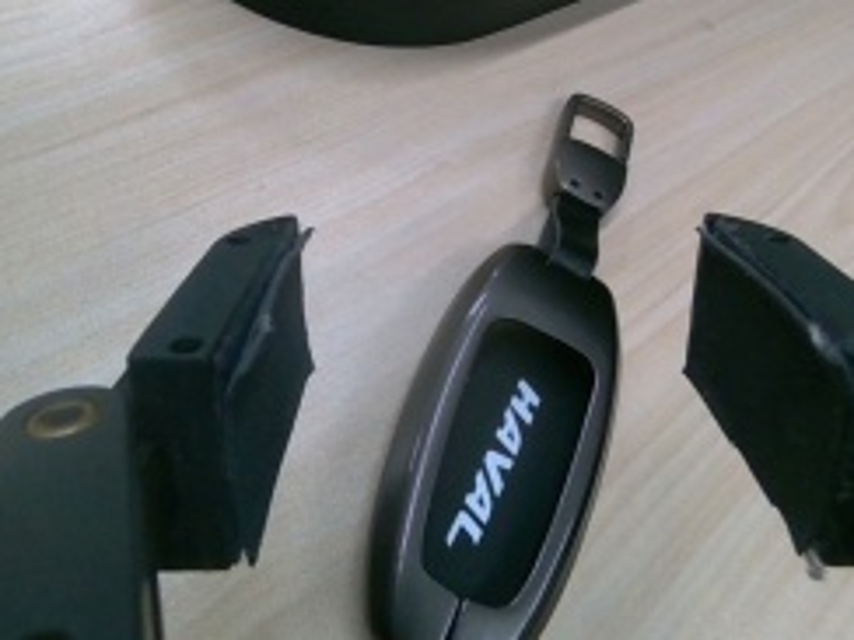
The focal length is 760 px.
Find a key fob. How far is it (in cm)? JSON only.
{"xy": [505, 414], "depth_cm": 14.8}
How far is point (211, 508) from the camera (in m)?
0.073
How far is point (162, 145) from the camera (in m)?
0.176
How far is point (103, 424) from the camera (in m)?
0.067
